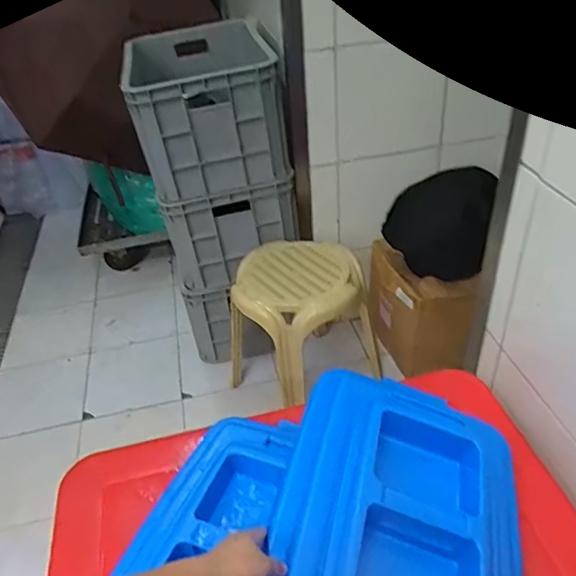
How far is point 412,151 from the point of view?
154.3cm

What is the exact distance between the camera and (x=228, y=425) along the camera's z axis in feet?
2.633

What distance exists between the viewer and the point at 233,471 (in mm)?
719

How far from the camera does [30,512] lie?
1.532 metres

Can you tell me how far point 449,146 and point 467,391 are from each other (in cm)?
90.6

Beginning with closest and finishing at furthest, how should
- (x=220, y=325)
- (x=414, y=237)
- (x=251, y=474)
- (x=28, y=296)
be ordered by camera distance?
(x=251, y=474) → (x=414, y=237) → (x=220, y=325) → (x=28, y=296)

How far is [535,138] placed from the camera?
2.246ft

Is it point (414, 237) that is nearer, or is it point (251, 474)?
point (251, 474)

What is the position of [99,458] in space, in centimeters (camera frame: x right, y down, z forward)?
(-28.9, 26.1, 82.7)

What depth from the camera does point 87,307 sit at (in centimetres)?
206.4

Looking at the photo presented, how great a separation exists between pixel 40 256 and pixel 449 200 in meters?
1.804

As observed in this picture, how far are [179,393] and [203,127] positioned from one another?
853 mm

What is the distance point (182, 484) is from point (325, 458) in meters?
0.216

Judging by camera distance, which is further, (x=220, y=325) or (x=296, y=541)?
(x=220, y=325)

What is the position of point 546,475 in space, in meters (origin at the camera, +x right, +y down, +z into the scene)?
(0.355, 0.257, 0.742)

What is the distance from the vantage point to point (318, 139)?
57.61 inches

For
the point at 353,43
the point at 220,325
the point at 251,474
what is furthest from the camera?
the point at 220,325

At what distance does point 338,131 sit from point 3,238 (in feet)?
5.730

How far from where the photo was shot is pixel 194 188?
53.24 inches

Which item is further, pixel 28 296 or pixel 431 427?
pixel 28 296

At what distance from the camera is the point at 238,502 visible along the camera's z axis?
2.342 ft

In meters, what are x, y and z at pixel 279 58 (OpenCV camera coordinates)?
(-0.020, -0.542, 1.275)

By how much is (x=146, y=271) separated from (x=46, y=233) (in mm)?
716
